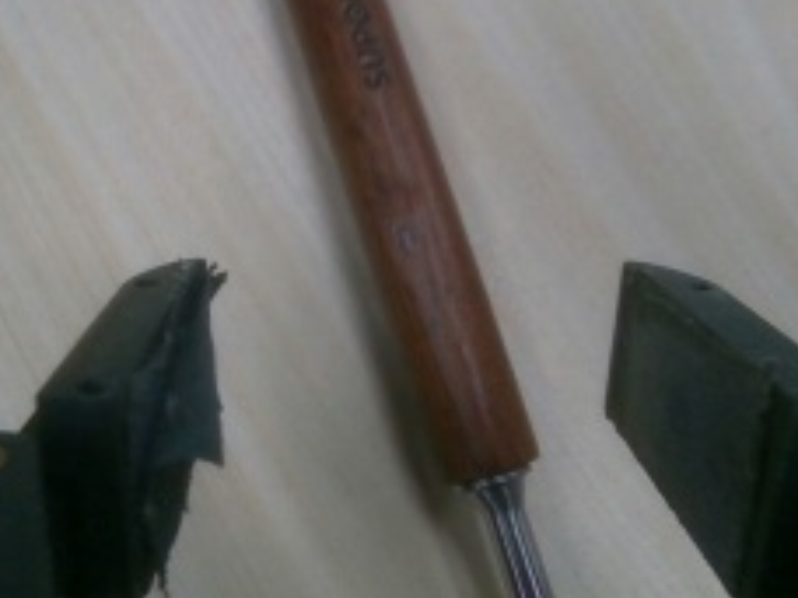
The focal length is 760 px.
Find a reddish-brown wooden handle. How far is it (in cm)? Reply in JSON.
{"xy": [390, 176], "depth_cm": 12.8}
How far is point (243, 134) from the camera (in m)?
0.147
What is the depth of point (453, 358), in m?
0.122
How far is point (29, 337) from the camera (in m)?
0.137
